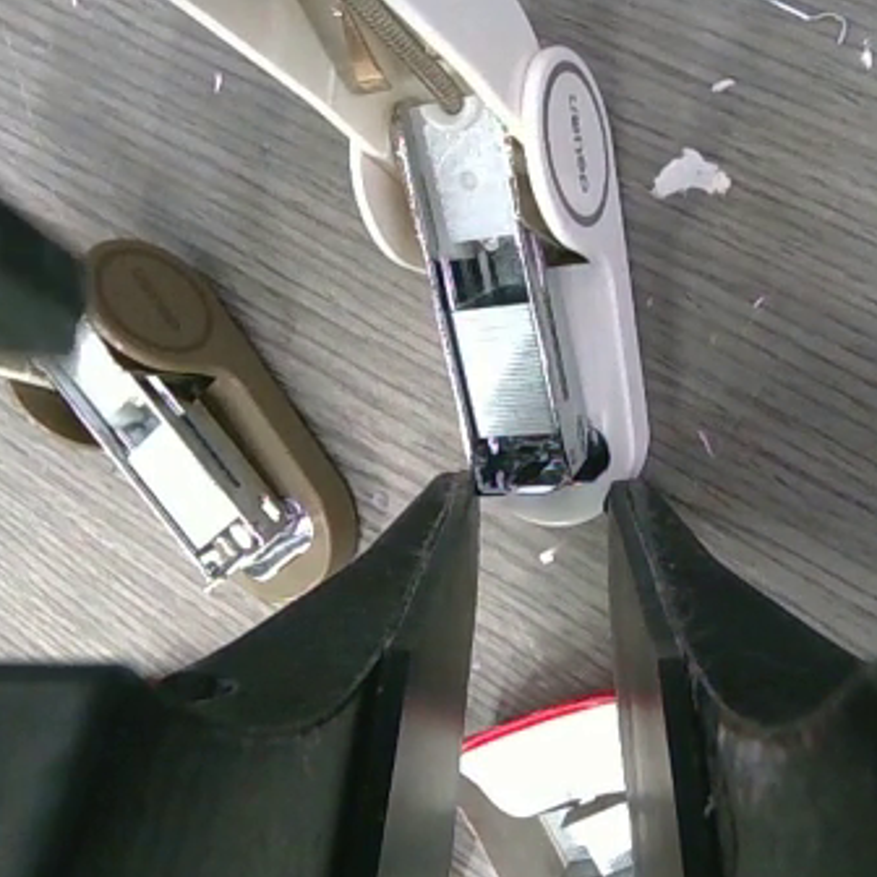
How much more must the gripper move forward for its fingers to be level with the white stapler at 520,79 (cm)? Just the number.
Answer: 2.3
